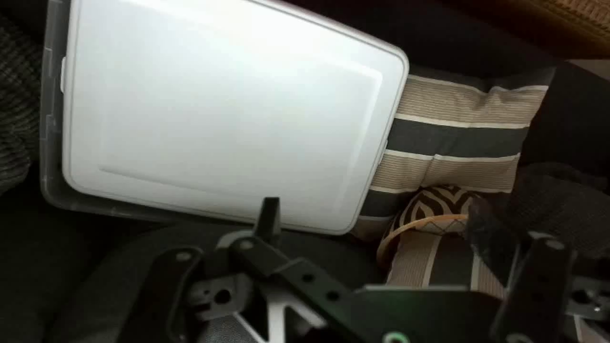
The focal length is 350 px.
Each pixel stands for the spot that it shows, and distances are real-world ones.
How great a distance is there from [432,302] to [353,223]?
67.3 centimetres

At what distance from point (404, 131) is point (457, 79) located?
153 millimetres

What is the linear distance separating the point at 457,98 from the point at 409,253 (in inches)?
13.05

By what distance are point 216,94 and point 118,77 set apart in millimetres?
155

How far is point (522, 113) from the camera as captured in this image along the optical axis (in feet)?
2.47

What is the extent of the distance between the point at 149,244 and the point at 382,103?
1.637 ft

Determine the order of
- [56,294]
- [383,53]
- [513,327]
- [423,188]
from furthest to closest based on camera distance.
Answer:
1. [423,188]
2. [383,53]
3. [56,294]
4. [513,327]

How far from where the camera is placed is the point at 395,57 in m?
0.65

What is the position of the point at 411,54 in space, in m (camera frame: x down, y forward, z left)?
(-0.252, 0.740, -0.219)

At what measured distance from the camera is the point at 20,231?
0.57m

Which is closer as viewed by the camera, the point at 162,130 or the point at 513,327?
the point at 513,327

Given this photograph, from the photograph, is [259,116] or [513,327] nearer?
[513,327]

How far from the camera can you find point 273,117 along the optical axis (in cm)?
64.9

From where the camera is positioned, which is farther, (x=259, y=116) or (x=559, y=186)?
(x=559, y=186)

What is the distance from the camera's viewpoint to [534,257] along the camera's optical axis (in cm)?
10.6

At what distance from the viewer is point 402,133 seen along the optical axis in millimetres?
721

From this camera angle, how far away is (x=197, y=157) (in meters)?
0.64

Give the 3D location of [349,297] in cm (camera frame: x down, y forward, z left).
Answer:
(3.0, 8.3, -1.0)

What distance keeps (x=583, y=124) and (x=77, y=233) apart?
3.791 ft

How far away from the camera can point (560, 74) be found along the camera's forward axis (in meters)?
0.82

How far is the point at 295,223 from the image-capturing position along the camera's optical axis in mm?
729

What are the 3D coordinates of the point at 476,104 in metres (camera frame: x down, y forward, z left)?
(-0.143, 0.728, -0.351)

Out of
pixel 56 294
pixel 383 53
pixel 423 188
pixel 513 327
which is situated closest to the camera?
pixel 513 327
